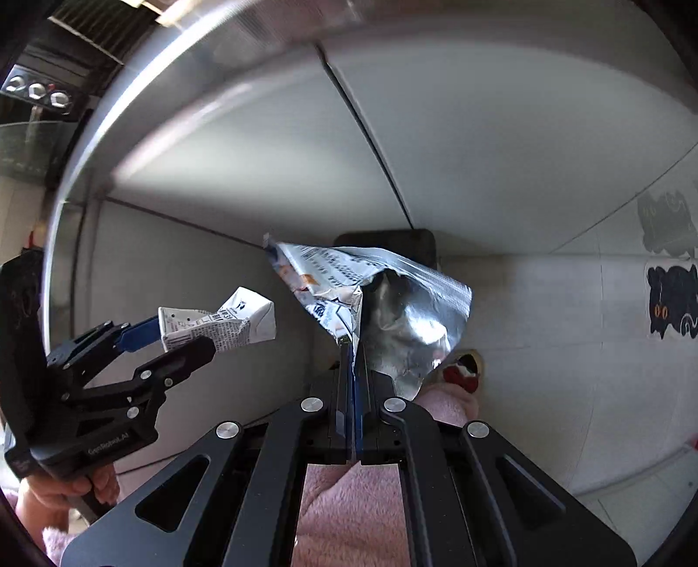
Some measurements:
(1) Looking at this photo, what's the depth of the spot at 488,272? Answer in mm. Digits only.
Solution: 739
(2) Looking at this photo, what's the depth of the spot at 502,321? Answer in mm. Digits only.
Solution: 711
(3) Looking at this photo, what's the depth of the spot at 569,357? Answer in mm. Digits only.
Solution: 609
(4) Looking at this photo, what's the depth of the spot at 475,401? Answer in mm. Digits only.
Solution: 613
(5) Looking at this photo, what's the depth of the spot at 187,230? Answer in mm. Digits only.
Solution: 431
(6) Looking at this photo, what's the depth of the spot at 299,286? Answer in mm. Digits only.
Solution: 143
